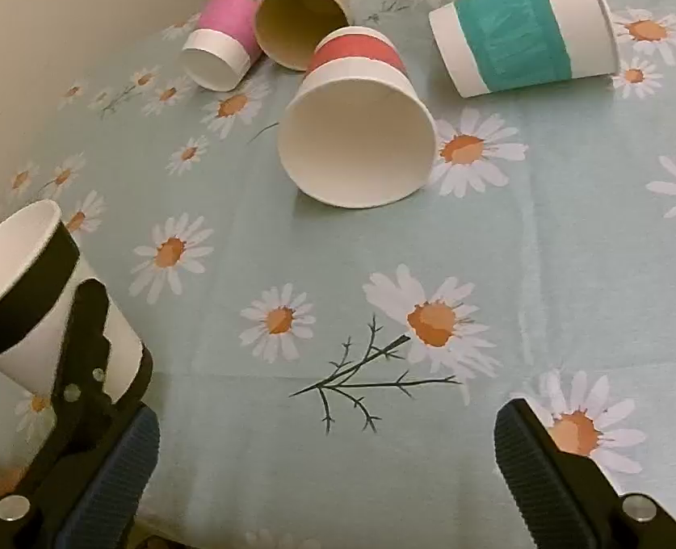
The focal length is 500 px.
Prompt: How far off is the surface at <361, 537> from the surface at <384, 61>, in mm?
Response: 209 millimetres.

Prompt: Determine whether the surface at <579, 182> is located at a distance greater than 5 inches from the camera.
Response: Yes.

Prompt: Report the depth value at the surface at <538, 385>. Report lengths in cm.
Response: 17.3 centimetres.

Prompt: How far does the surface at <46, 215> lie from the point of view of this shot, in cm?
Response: 18.7 centimetres.

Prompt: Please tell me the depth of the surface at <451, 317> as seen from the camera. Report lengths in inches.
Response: 8.0 inches.

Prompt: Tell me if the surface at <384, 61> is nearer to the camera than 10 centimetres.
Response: No.

